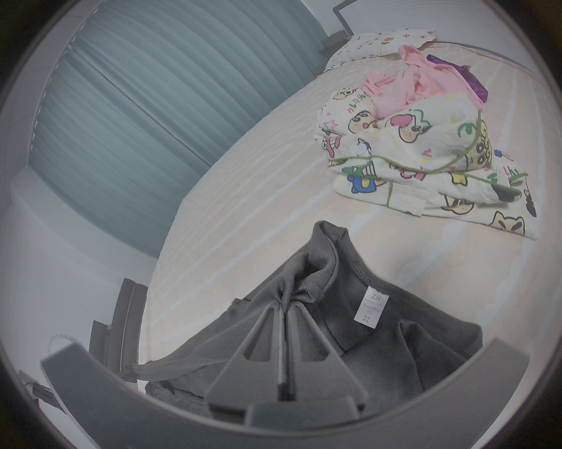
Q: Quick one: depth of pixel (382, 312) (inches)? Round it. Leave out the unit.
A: 4
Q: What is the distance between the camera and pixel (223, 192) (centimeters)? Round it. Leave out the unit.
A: 50
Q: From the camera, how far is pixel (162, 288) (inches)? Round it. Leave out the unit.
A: 18
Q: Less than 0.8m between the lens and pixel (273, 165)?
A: Yes.
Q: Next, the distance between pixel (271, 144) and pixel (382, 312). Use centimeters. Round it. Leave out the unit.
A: 52
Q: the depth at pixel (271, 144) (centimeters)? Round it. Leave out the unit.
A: 48
